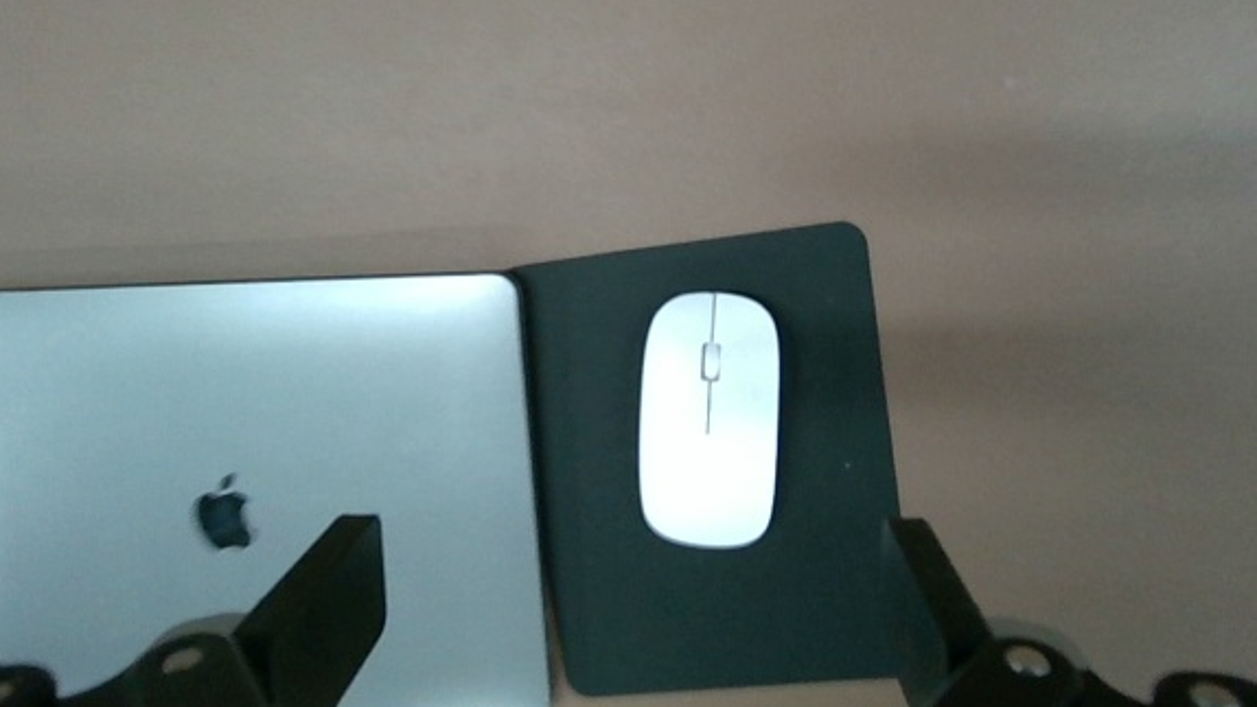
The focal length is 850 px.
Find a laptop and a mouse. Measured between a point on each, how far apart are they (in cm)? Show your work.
Laptop: at (180, 434), depth ≈ 39.1 cm
Mouse: at (710, 373), depth ≈ 35.7 cm
Gap across the image ≈ 24.8 cm
Depth gap = 39.1 - 35.7 = 3.4 cm
Straight-line distance = √(gap across the image² + depth gap²) = √(24.8² + 3.4²) = 25.0 cm
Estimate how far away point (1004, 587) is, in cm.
37.1
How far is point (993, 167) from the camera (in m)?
0.352
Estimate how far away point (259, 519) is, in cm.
39.2
